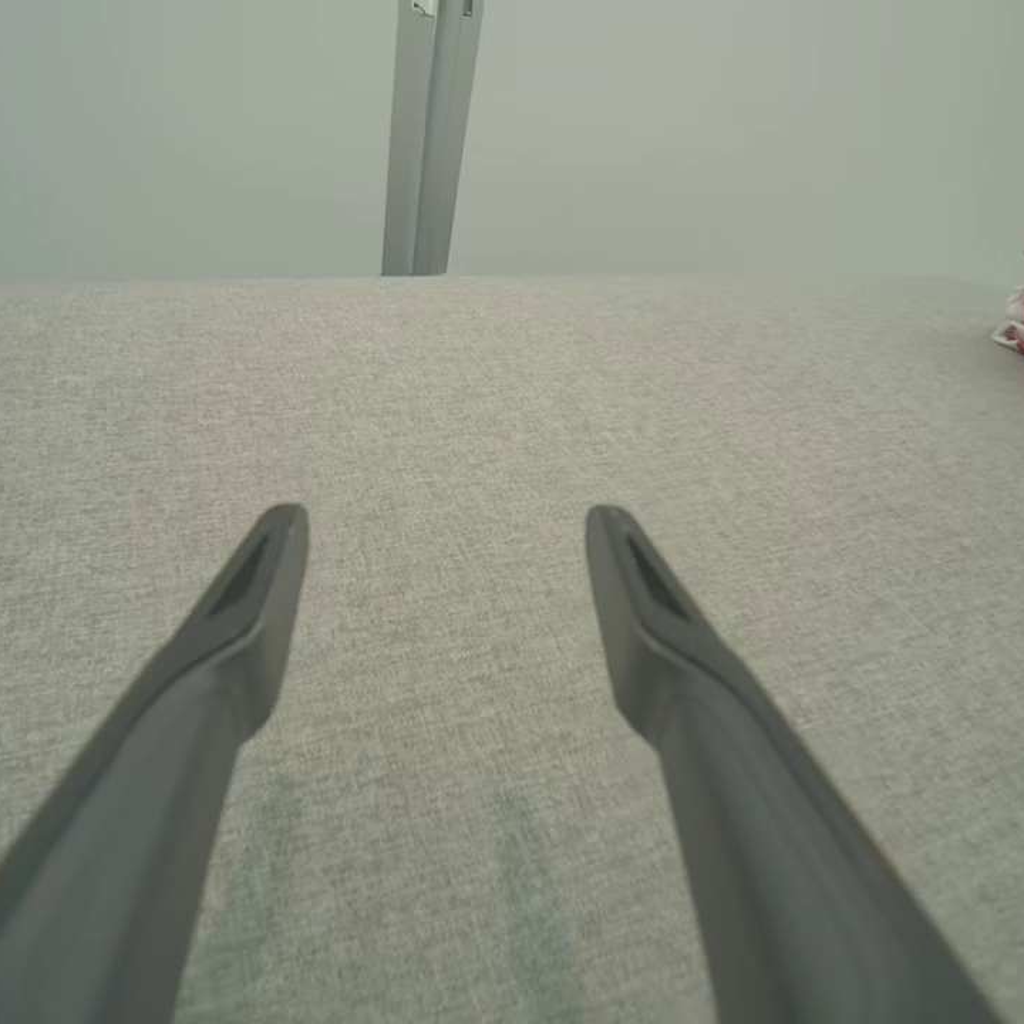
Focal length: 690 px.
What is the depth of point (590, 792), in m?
0.142
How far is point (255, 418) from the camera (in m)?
0.227
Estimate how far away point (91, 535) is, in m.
0.178
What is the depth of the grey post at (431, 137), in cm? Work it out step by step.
True span ≈ 6.6 cm
Edges: (390, 134), (463, 140)
Span in the image = √((463 - 390)² + (140 - 134)²) = 73 px
Depth = focal length × true span / span in the image = 690 × 6.6 / 73 = 62.4 cm
